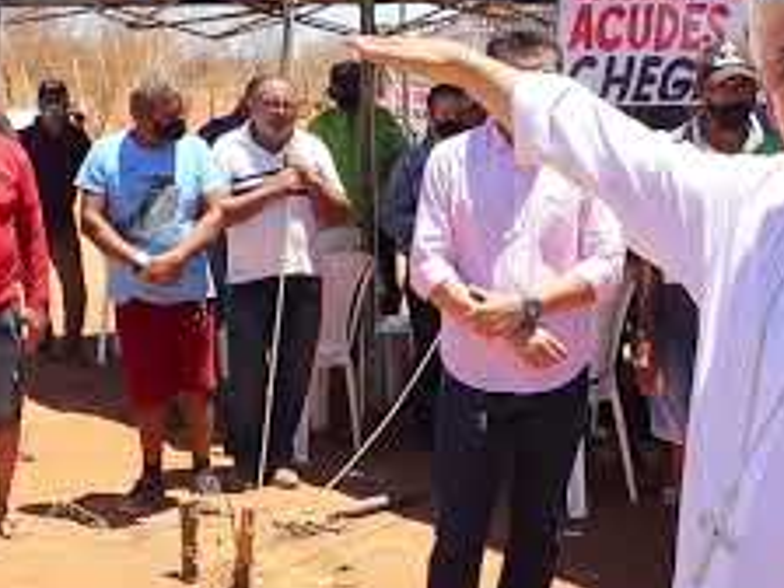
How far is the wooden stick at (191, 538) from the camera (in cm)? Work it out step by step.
Edges: (190, 503), (190, 583)
True size: about 29.7 cm
Apparent size = 583 - 503 = 80 px
Focal length: about 1530 px
Distance from the camera = focal length * true size / apparent size = 1530 * 29.7 / 80 = 568.0 cm
